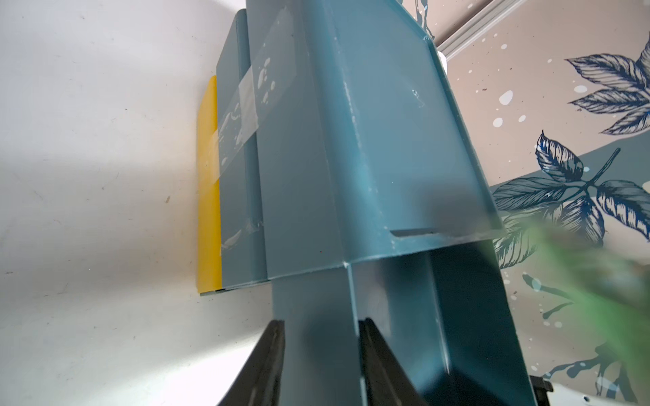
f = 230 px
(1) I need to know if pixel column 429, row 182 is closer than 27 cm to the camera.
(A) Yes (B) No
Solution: (A)
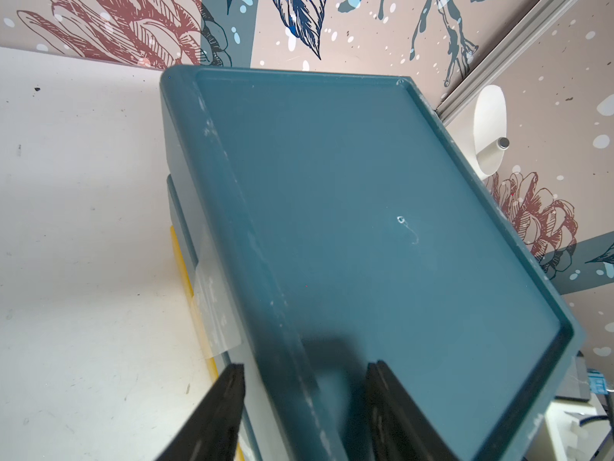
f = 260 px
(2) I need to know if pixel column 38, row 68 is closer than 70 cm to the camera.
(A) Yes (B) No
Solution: (A)
